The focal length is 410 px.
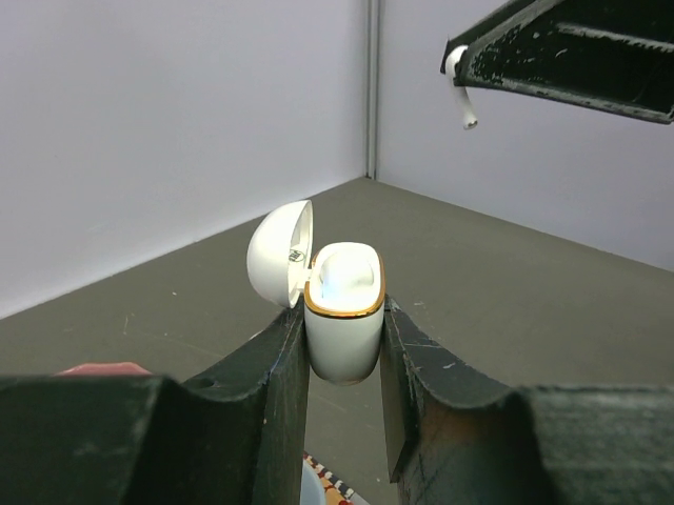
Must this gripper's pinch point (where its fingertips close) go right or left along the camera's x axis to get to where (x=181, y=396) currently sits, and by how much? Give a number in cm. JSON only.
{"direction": "left", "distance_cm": 1.7}

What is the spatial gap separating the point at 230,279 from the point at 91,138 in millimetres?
284

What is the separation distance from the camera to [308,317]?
0.368 feet

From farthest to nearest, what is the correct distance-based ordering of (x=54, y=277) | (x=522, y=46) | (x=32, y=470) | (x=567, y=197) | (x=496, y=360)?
(x=567, y=197) → (x=54, y=277) → (x=496, y=360) → (x=522, y=46) → (x=32, y=470)

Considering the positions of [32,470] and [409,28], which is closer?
[32,470]

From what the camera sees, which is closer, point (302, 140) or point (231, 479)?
point (231, 479)

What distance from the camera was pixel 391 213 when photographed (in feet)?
2.70

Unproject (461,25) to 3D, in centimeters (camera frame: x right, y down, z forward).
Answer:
(22.6, -43.0, 77.1)

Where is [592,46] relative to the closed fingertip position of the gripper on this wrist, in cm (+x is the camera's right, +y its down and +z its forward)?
(9.1, -9.5, 0.1)

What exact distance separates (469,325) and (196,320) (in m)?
0.35

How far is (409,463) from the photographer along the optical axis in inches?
2.71

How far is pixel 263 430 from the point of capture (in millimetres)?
64

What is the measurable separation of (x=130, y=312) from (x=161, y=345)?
95 millimetres

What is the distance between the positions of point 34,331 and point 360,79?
0.78 m

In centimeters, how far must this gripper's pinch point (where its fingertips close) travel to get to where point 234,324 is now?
41.7

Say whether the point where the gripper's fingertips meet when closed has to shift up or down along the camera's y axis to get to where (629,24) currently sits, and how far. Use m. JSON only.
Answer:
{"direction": "up", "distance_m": 0.101}

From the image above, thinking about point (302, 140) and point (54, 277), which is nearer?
point (54, 277)

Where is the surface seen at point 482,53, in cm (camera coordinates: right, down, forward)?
(5.2, -7.4, 15.1)

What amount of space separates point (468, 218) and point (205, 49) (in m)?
0.55

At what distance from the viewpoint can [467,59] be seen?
6.03 inches

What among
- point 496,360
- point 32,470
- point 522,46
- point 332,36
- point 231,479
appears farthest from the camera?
point 332,36

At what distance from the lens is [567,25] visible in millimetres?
147

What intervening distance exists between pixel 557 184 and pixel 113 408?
33.29 inches

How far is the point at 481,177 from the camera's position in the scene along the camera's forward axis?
85.6 centimetres

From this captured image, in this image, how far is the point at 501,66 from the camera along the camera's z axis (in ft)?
0.50

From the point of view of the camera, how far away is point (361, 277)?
0.379 ft

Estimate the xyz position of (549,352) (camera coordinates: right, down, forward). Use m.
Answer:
(0.243, 0.117, 0.480)
